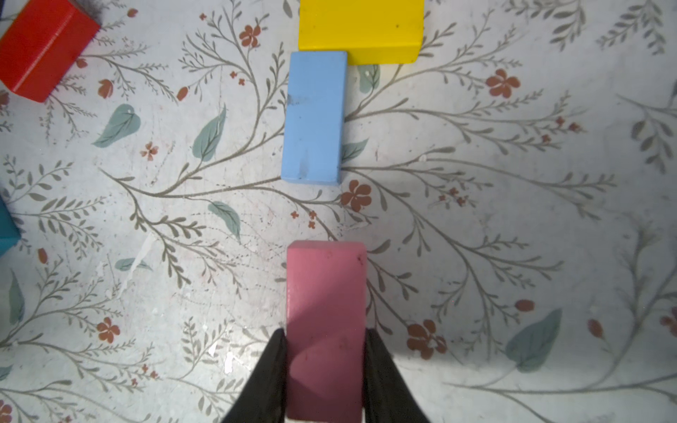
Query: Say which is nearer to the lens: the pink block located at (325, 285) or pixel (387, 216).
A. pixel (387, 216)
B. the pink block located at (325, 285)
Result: B
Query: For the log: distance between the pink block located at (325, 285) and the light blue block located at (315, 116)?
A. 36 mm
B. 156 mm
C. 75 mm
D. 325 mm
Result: C
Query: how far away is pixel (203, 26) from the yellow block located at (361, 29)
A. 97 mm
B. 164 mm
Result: A
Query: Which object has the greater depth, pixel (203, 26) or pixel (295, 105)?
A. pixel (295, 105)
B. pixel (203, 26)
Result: B
